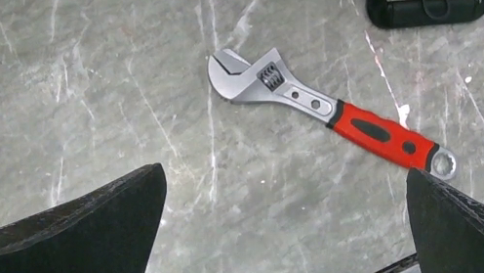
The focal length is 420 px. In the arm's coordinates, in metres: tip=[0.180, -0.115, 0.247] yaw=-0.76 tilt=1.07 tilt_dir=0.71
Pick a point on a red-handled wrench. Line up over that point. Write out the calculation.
Red-handled wrench: pixel (258, 82)
Where the gripper would land: (247, 191)
Gap right in the picture ≈ 0.006 m
Gap up in the picture ≈ 0.097 m
Picture right, in the arm's axes = (cos(yaw), sin(yaw)) = (cos(-0.76), sin(-0.76)) = (0.725, -0.689)
Picture up, in the arm's axes = (-sin(yaw), cos(yaw)) = (0.689, 0.725)
Move = gap right × picture right + gap up × picture up = 0.006 × (0.725, -0.689) + 0.097 × (0.689, 0.725) = (0.071, 0.066) m
New position = tip + move = (0.180, -0.115) + (0.071, 0.066) = (0.251, -0.049) m
Length of the move = √(0.071² + 0.066²) = 0.097 m
Already lined up (within 0.02 m)? 0.097 ≥ 0.02, so no
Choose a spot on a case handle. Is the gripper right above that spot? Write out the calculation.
Case handle: pixel (419, 12)
Where the gripper would land: (247, 191)
Gap right in the picture ≈ 0.159 m
Gap up in the picture ≈ 0.173 m
Picture right, in the arm's axes = (cos(yaw), sin(yaw)) = (cos(-0.76), sin(-0.76)) = (0.725, -0.689)
Picture up, in the arm's axes = (-sin(yaw), cos(yaw)) = (0.689, 0.725)
Move = gap right × picture right + gap up × picture up = 0.159 × (0.725, -0.689) + 0.173 × (0.689, 0.725) = (0.234, 0.016) m
New position = tip + move = (0.180, -0.115) + (0.234, 0.016) = (0.414, -0.099) m
Length of the move = √(0.234² + 0.016²) = 0.235 m
Lined up (within 0.02 m)? 0.235 ≥ 0.02, so no
